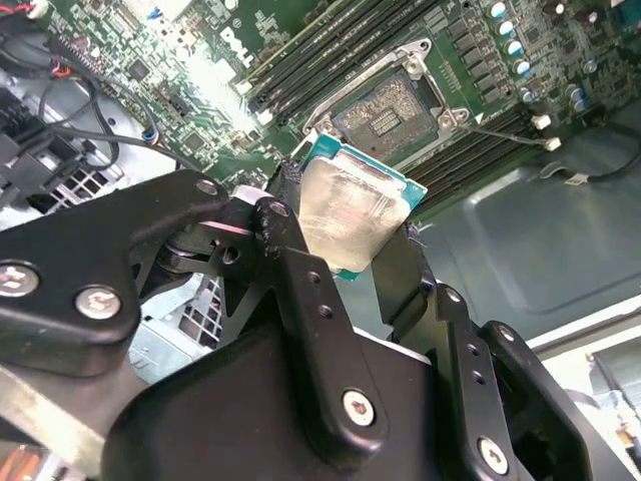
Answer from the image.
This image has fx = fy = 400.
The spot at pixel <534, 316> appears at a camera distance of 21.4 centimetres.
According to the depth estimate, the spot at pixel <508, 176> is 30.6 centimetres from the camera.
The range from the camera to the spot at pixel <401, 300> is 13.0 centimetres.
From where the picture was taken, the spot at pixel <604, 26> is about 24.5 centimetres away.
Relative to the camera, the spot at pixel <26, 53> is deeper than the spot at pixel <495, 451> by 18.8 centimetres.
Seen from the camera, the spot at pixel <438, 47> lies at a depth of 25.5 centimetres.
